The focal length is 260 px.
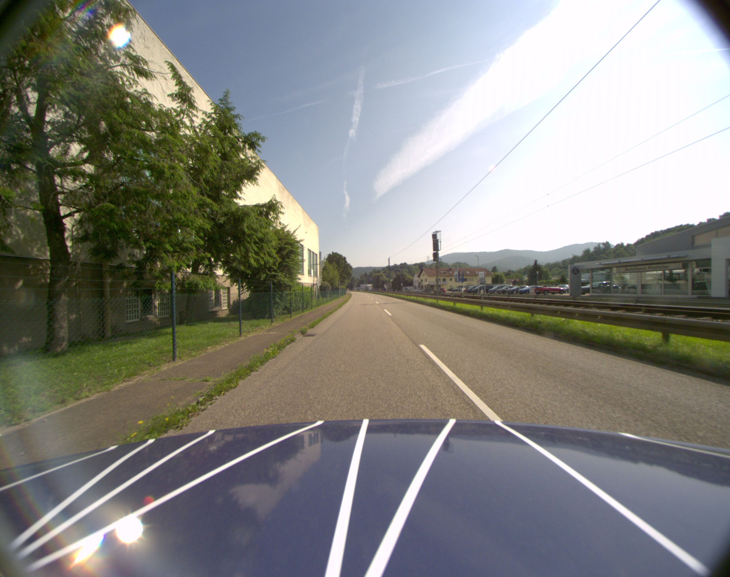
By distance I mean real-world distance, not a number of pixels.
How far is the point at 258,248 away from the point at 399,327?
6.42 meters

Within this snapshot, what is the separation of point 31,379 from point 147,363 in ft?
5.04

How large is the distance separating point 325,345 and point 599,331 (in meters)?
7.68

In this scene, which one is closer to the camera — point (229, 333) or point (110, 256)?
point (110, 256)

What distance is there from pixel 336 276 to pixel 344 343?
1456 inches

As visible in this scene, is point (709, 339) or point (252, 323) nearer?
point (709, 339)

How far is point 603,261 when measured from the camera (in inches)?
1116

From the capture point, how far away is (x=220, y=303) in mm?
15448

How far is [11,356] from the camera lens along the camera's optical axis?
628cm

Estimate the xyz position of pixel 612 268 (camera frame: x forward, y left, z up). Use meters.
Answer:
(28.42, -27.28, 2.58)

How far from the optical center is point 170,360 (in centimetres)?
572

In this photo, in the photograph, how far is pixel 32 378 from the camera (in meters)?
4.55

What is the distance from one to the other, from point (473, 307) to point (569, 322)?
8.57 metres

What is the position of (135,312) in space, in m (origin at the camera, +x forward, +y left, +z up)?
(9.84, 8.85, -0.81)

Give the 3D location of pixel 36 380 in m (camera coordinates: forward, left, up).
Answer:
(4.48, 5.78, -1.56)

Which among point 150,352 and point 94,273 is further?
point 94,273

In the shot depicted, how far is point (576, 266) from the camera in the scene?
30571 mm

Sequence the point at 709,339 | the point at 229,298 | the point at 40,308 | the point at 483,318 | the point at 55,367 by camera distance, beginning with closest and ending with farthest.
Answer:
the point at 709,339, the point at 55,367, the point at 40,308, the point at 483,318, the point at 229,298

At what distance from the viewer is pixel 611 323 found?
19.9ft

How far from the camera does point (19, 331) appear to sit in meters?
6.42

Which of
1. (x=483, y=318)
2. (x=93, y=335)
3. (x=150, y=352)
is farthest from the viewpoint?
(x=483, y=318)

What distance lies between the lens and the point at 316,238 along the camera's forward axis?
4206cm

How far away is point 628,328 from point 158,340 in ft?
42.1
